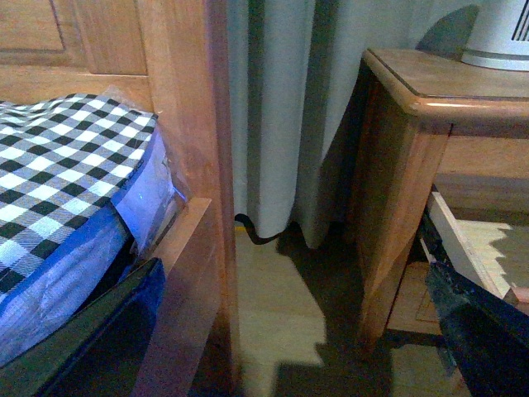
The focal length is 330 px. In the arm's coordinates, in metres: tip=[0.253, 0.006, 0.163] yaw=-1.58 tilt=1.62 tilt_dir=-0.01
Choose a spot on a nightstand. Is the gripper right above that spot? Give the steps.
Nightstand: at (412, 92)
Spot straight below the gripper: below the picture
Error right in the picture ≈ 0.156 m
Error up in the picture ≈ 0.300 m
Picture right, in the arm's axes = (cos(yaw), sin(yaw)) = (cos(-1.58), sin(-1.58)) = (-0.009, -1.000)
Picture up, in the arm's axes = (-sin(yaw), cos(yaw)) = (1.000, -0.009)
Move = error right × picture right + error up × picture up = 0.156 × (-0.009, -1.000) + 0.300 × (1.000, -0.009) = (0.299, -0.159) m
New position = tip + move = (0.253, 0.006) + (0.299, -0.159) = (0.552, -0.153) m
Length of the move = √(0.299² + (-0.159)²) = 0.339 m
Lined up (within 0.02 m)? 0.339 ≥ 0.02, so no
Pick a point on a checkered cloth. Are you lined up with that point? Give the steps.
Checkered cloth: at (57, 174)
Spot straight below the gripper: below the picture
Error right in the picture ≈ -0.139 m
Error up in the picture ≈ 0.112 m
Picture right, in the arm's axes = (cos(yaw), sin(yaw)) = (cos(-1.58), sin(-1.58)) = (-0.009, -1.000)
Picture up, in the arm's axes = (-sin(yaw), cos(yaw)) = (1.000, -0.009)
Move = error right × picture right + error up × picture up = -0.139 × (-0.009, -1.000) + 0.112 × (1.000, -0.009) = (0.113, 0.138) m
New position = tip + move = (0.253, 0.006) + (0.113, 0.138) = (0.366, 0.144) m
Length of the move = √(0.113² + 0.138²) = 0.178 m
Lined up (within 0.02 m)? 0.178 ≥ 0.02, so no
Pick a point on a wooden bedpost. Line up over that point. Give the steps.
Wooden bedpost: at (183, 107)
Spot straight below the gripper: below the picture
Error right in the picture ≈ -0.082 m
Error up in the picture ≈ 0.220 m
Picture right, in the arm's axes = (cos(yaw), sin(yaw)) = (cos(-1.58), sin(-1.58)) = (-0.009, -1.000)
Picture up, in the arm's axes = (-sin(yaw), cos(yaw)) = (1.000, -0.009)
Move = error right × picture right + error up × picture up = -0.082 × (-0.009, -1.000) + 0.220 × (1.000, -0.009) = (0.221, 0.080) m
New position = tip + move = (0.253, 0.006) + (0.221, 0.080) = (0.474, 0.086) m
Length of the move = √(0.221² + 0.080²) = 0.235 m
Lined up already (within 0.02 m)? 0.235 ≥ 0.02, so no
